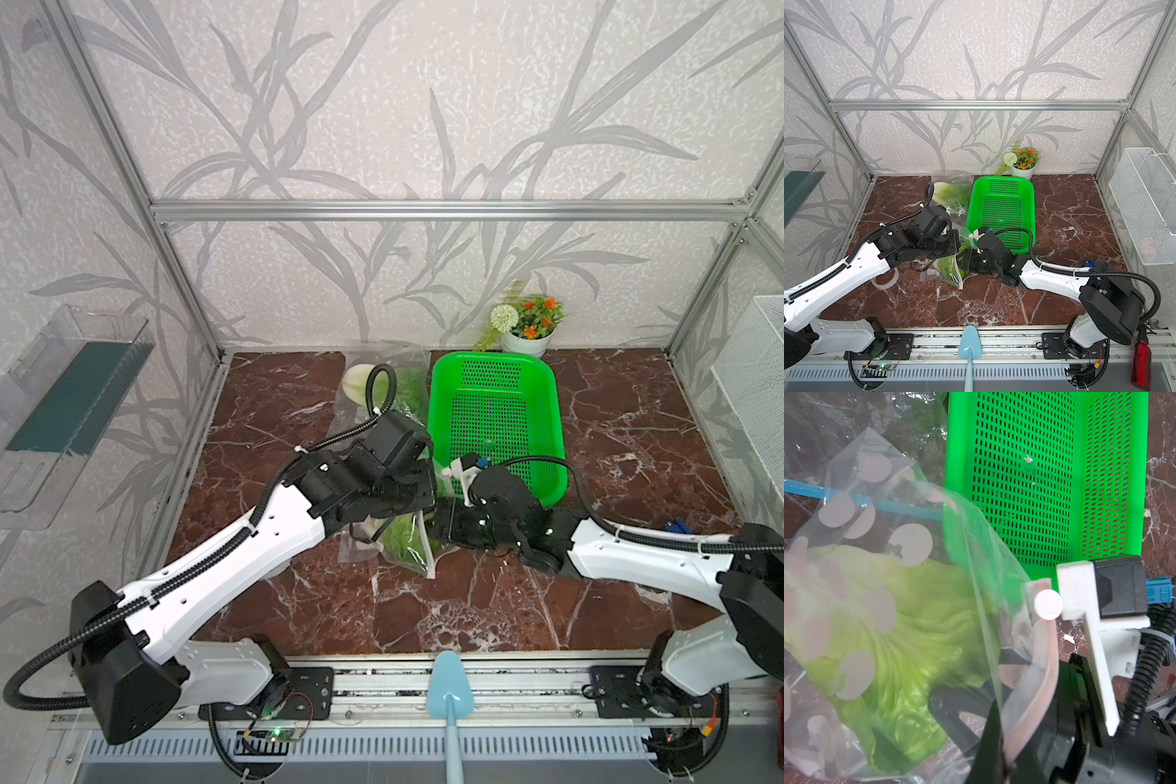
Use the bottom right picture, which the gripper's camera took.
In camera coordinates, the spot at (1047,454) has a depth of 33.4 centimeters.
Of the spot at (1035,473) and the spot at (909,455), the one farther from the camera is the spot at (1035,473).
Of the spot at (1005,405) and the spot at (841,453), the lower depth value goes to the spot at (841,453).
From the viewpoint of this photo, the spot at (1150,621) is 11.5 centimeters away.
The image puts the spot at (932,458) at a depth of 27.6 centimeters.
